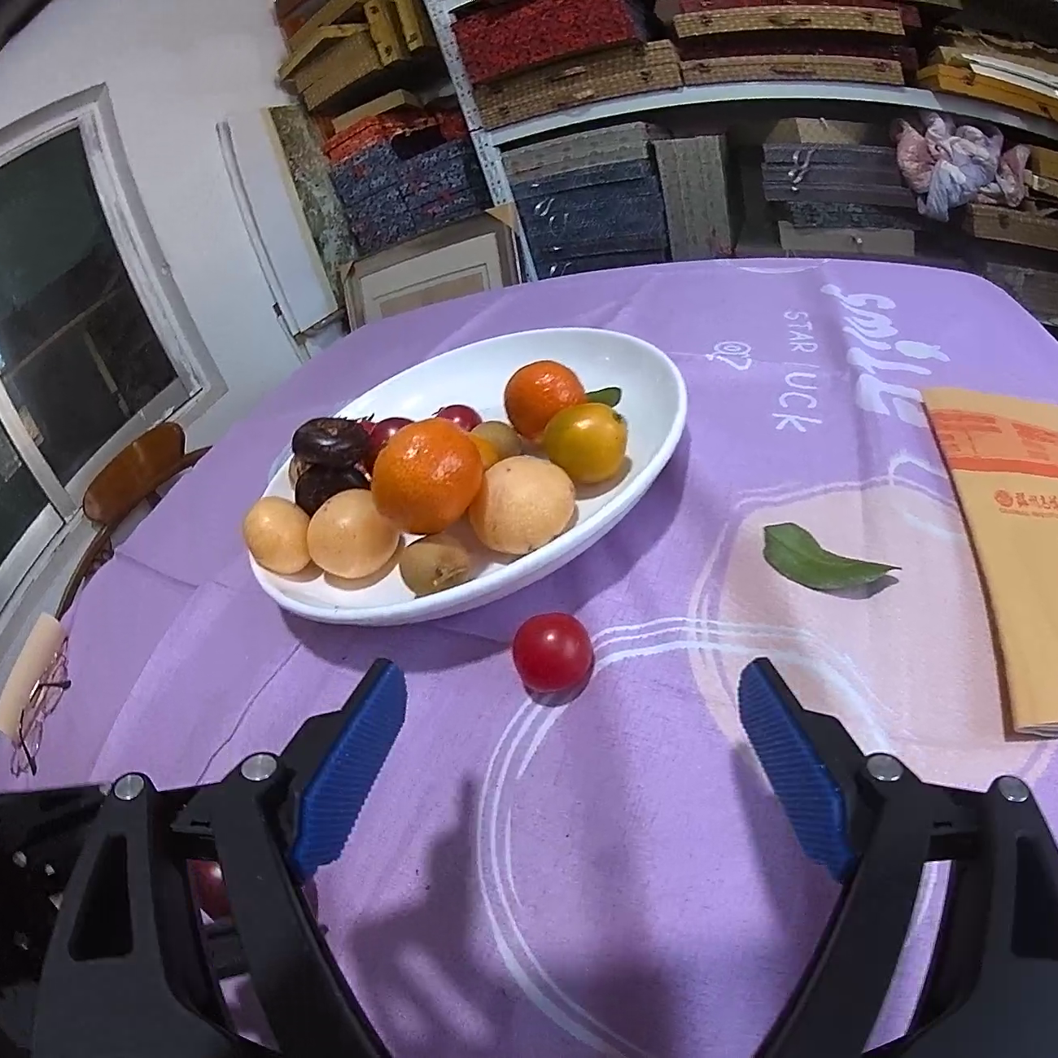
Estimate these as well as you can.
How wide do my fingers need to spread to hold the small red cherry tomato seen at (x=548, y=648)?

Around 2.7cm.

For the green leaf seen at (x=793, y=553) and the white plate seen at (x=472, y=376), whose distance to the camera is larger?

The white plate.

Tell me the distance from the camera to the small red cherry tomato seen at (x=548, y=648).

Around 16.3cm.

